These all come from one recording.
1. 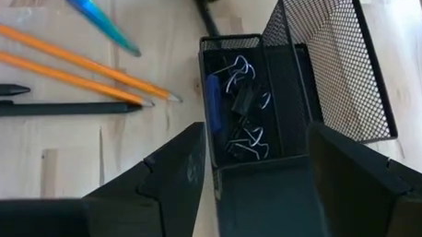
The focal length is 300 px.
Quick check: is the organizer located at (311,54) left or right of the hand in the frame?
Right

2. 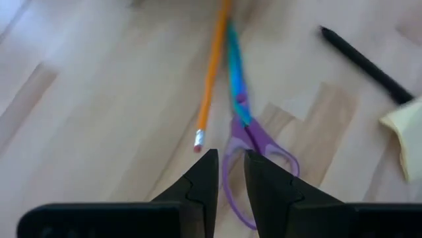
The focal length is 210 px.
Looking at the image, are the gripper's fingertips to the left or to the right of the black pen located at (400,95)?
Left

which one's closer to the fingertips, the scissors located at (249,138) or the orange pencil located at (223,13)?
The scissors

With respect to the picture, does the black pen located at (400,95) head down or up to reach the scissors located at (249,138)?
Down

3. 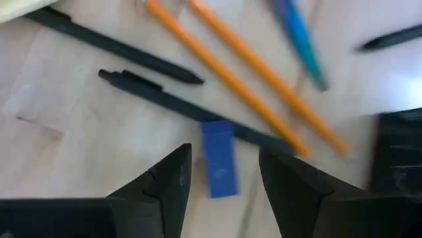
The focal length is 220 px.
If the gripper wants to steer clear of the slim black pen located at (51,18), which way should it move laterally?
Right

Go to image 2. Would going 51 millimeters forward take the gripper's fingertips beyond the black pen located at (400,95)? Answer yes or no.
No

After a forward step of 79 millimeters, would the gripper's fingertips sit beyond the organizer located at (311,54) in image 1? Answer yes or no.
No

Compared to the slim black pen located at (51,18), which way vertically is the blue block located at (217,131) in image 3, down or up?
Down

